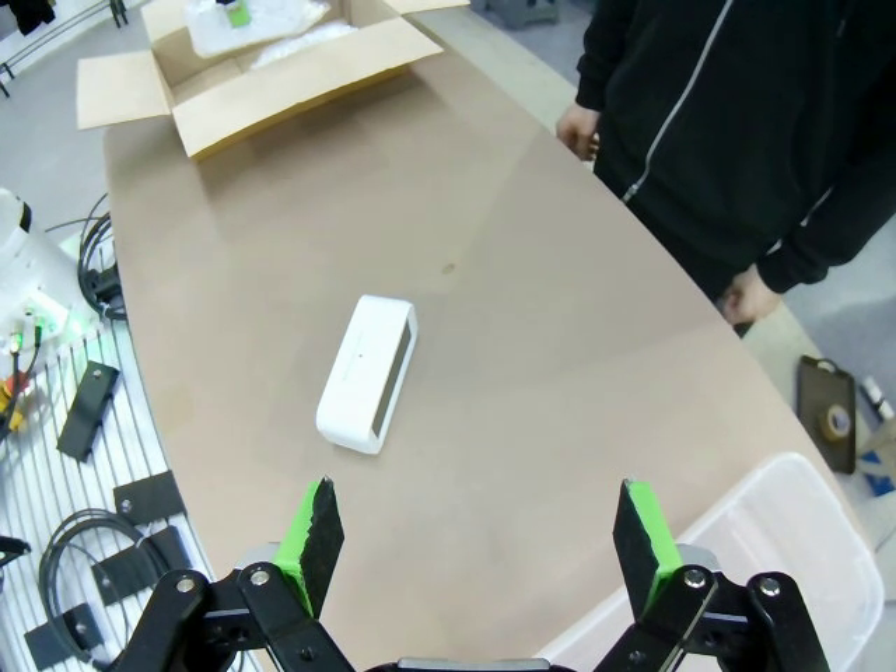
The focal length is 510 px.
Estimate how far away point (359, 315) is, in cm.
44.7
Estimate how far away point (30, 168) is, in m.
1.945
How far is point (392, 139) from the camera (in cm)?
64.5
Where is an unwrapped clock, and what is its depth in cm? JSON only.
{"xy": [367, 370], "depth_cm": 42.3}
